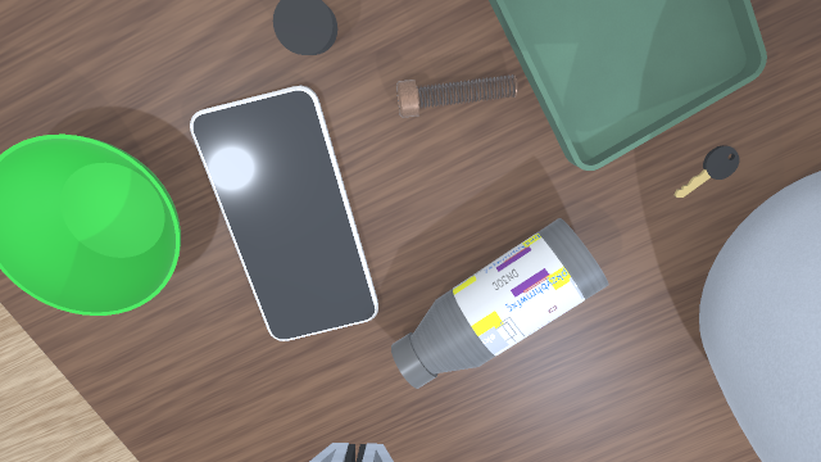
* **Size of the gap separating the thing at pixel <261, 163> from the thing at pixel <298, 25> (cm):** 1.6
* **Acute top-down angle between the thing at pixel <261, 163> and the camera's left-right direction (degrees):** 77
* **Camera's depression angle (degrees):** 70
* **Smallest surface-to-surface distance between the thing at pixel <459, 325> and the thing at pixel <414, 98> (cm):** 7.1
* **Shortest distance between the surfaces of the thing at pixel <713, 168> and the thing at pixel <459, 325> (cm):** 6.5
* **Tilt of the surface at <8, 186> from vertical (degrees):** 26
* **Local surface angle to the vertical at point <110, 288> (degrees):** 30
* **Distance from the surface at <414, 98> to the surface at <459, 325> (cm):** 12.2
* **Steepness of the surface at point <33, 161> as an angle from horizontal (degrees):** 61
